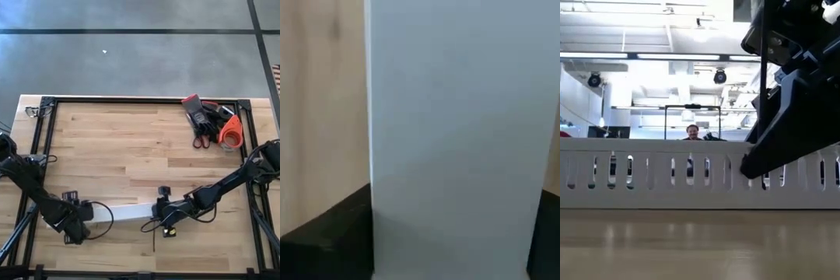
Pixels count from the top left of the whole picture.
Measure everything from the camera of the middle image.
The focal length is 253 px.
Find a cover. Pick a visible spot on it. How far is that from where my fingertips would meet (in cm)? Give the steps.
Where the fingertips would meet: pixel (443, 186), depth ≈ 11.0 cm
Cover: pixel (465, 116), depth ≈ 6.5 cm
Forward = object depth - fingertip depth = 6.5 - 11.0 = -4.5 cm
Right of the fingertips ≈ 0.1 cm
Down from the fingertips ≈ -2.5 cm
Straight-line distance = √(forward² + right² + down²) = √((-4.5)² + 0.1² + (-2.5)²) = 5.1 cm
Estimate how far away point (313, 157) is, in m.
0.138
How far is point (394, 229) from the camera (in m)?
0.076
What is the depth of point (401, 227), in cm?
7.5
